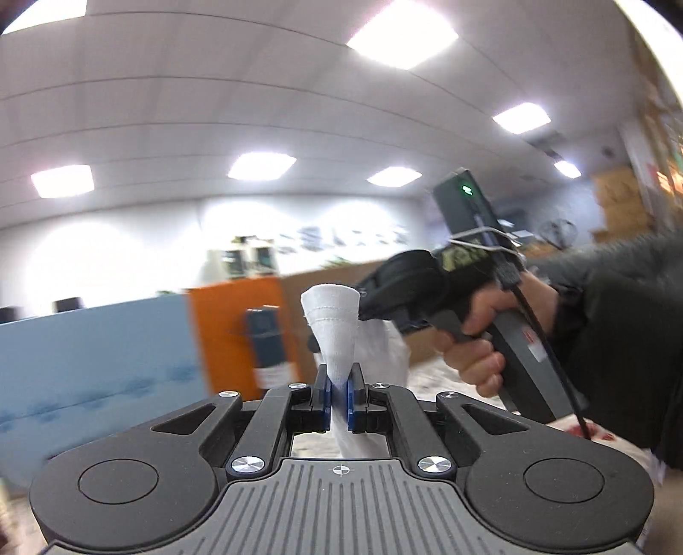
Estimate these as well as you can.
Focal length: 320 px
The estimated depth of the point at (405, 76) from the camera is 2.2 m.
The estimated depth of the point at (297, 338) from the camera is 0.6 m.
In the depth comparison of the white garment near (331, 320) and the point at (440, 107), the closer one is the white garment near (331, 320).
From the lens, the point at (566, 150) is about 4.0 m away.
Relative to the camera, the point at (275, 115) sits at a depth of 2.5 m.
In camera coordinates, the point at (553, 128) has a depth of 3.3 m.
